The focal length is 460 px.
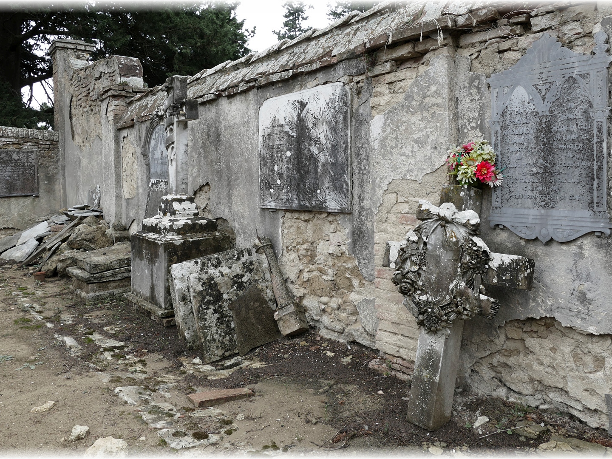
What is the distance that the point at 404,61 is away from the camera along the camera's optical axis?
3.55 m

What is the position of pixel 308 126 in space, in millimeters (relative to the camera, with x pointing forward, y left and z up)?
(4422, -26, 982)

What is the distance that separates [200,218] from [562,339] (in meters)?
3.99

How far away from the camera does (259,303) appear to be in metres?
4.57

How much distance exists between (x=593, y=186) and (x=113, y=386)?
3.66 metres

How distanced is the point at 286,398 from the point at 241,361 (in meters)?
0.86

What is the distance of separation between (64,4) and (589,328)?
550 inches

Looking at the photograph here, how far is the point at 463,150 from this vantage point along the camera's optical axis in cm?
311

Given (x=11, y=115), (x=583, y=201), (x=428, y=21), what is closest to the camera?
(x=583, y=201)

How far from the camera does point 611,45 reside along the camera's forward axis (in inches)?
100.0

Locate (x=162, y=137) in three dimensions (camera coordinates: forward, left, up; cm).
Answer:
(719, 224, 143)

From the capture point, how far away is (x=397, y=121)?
11.8 feet

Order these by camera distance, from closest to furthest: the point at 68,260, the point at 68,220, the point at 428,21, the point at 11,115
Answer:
the point at 428,21 < the point at 68,260 < the point at 68,220 < the point at 11,115

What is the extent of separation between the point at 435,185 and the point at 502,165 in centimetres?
48

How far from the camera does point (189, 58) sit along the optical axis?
45.7 ft

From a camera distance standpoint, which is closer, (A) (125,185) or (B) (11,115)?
(A) (125,185)

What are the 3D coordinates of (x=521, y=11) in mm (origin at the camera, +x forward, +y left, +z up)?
(2856, -1330, 1349)

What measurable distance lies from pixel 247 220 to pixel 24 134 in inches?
350

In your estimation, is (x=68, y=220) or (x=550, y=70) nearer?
(x=550, y=70)

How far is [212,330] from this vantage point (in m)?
4.23

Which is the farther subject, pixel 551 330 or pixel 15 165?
pixel 15 165

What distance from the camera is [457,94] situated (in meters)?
3.26

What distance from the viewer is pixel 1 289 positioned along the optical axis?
23.1 feet
